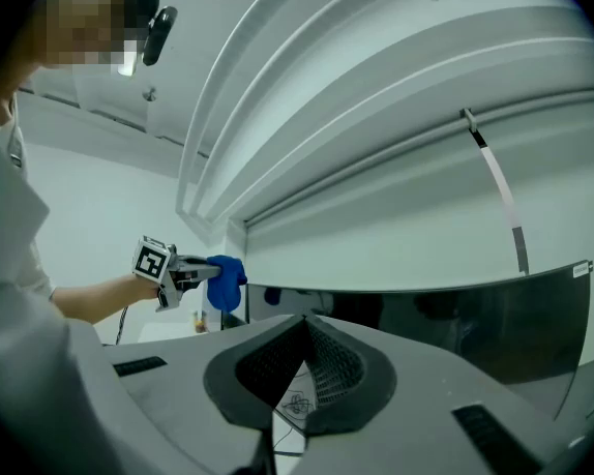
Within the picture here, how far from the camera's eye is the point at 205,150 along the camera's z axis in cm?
228.2

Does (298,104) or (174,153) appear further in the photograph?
(174,153)

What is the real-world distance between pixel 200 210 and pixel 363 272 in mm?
2312

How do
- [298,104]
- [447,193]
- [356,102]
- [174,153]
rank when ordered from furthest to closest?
[174,153], [298,104], [356,102], [447,193]

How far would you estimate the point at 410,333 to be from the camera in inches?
5.36

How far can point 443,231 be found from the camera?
0.42m

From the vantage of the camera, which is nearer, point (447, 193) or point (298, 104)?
point (447, 193)

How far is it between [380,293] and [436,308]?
6.8 cm

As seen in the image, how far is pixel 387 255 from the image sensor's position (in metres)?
0.56

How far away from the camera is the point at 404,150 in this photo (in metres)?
0.55

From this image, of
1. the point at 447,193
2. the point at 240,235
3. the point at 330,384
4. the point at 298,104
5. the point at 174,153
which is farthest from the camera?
the point at 174,153

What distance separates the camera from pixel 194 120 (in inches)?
26.97

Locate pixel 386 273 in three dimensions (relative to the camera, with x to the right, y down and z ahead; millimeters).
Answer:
(349, 141, 549)

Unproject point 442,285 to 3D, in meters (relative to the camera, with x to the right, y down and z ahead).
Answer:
(0.484, 0.158, 0.391)

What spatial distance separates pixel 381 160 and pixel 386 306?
0.71 meters

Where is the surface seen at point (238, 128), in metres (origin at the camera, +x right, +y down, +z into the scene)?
(-0.343, -0.629, 0.780)

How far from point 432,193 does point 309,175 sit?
2.057 feet

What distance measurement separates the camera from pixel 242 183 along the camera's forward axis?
126.9 centimetres

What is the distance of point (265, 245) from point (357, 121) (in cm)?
105.0

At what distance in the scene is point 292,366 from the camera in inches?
3.30

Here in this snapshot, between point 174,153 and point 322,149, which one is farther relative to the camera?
point 174,153

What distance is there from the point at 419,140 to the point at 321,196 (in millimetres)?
576

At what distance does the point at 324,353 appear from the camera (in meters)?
0.08
